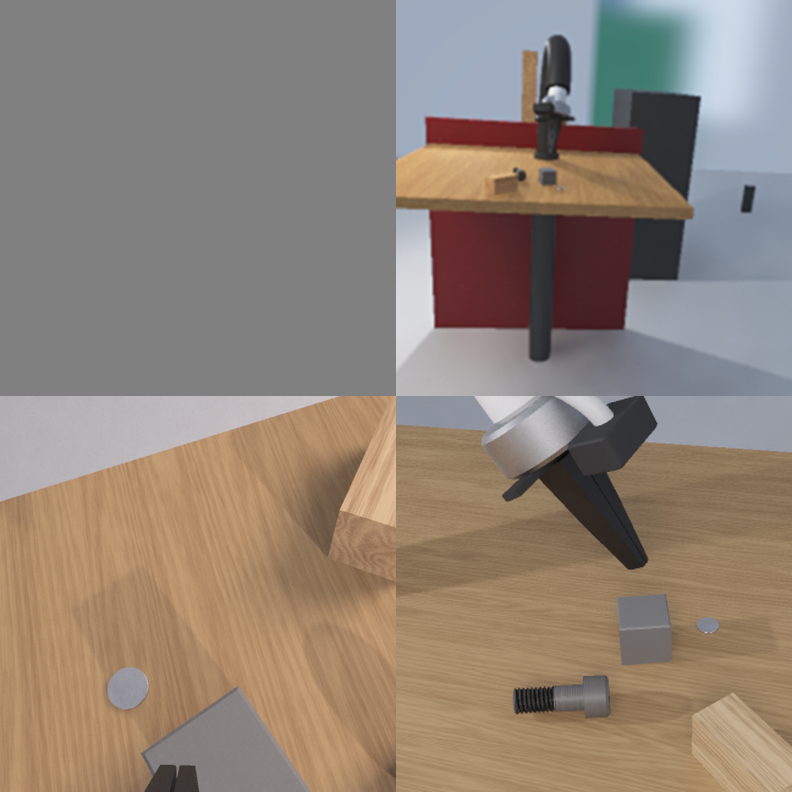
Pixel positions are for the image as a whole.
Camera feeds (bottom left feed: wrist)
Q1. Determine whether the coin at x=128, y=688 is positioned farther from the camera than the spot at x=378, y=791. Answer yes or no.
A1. Yes.

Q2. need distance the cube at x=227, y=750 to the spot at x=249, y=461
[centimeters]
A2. 15.8 centimeters

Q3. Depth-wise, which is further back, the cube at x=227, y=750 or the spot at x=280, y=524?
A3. The spot at x=280, y=524 is the more distant one.

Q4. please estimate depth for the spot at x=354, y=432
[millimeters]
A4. Its depth is about 227 millimeters.

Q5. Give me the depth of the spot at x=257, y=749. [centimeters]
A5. 13.5 centimeters from the camera.

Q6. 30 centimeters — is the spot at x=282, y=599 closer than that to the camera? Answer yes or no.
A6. Yes.

